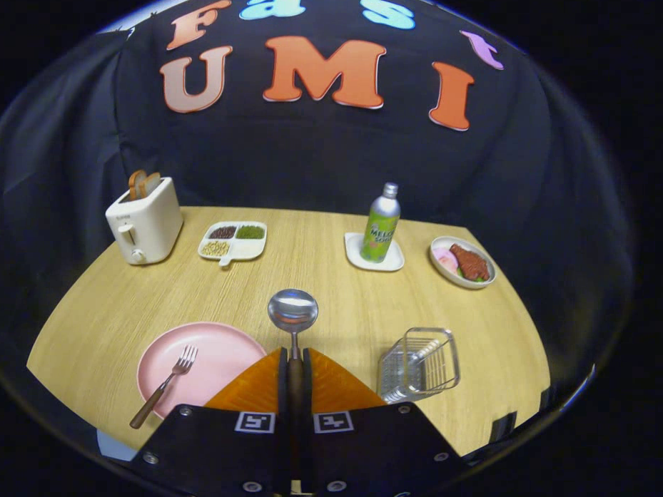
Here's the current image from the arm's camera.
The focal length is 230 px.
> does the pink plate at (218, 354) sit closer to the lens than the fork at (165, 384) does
No.
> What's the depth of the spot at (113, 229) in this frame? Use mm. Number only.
333
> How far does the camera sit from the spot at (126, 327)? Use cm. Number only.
27.5
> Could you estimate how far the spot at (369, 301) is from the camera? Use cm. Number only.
42.6
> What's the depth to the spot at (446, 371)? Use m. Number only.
0.298
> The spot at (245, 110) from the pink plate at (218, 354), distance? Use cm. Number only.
73.1
